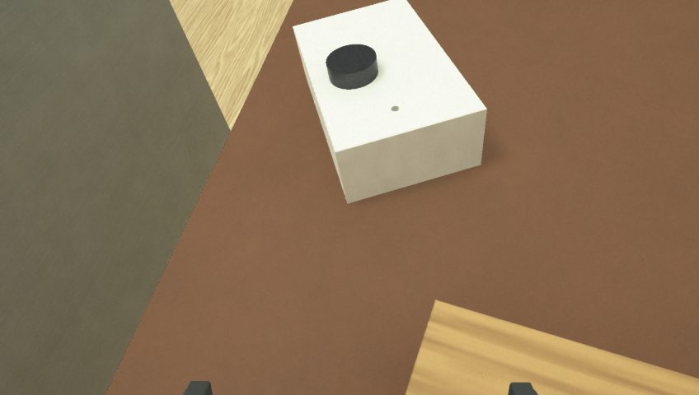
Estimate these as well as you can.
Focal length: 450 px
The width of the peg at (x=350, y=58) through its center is 3.4 cm.
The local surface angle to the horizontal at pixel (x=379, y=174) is 90 degrees.
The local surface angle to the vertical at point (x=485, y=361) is 90 degrees.
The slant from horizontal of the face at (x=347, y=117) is 0 degrees.
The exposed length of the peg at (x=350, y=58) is 1.2 cm.
